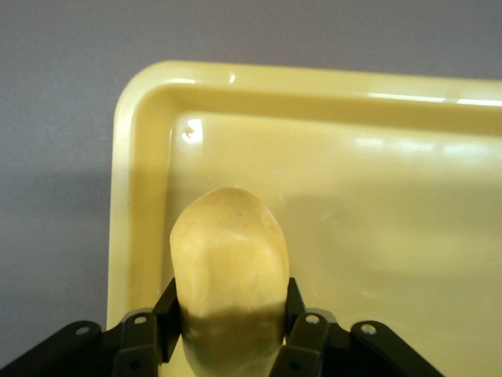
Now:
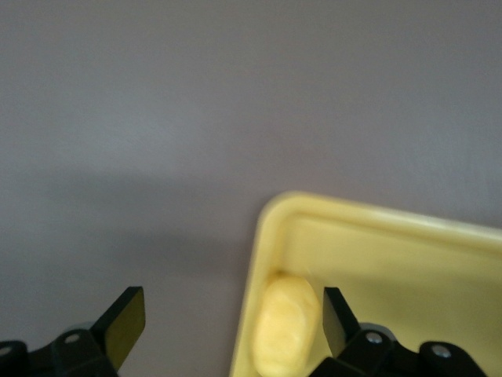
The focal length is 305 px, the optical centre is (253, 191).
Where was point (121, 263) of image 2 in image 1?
out of view
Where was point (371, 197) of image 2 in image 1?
[264, 57]
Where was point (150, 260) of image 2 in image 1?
out of view
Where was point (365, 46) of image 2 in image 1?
out of view
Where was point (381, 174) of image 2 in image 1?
[275, 18]
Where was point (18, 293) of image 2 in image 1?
out of view
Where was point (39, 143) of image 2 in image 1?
out of view
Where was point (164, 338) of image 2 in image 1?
[13, 313]
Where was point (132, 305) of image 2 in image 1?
on the gripper
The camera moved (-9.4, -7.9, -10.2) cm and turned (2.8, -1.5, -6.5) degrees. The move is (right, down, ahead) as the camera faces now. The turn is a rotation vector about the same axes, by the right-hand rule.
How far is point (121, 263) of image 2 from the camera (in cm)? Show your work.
Same point in image 1: out of view, so can't triangulate
Estimated depth ≈ 34.8 cm
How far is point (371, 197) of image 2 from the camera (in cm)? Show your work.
Same point in image 1: (264, 57)
Lens distortion: small
With the camera's turn undone = (264, 57) rotated by (-2.8, 1.5, 6.5) degrees = (286, 77)
Shift in y = 77 − 197 = -120 px
Pixels from centre = 77 − 191 = -114 px
Depth = (focal length × move down − pixels from centre × move ahead) / shift = (305 × (-7.9) − (-114) × (-10.2)) / (-120) = (-2409.5 − 1162.8) / (-120) = -3572.3 / (-120) = 29.8 cm
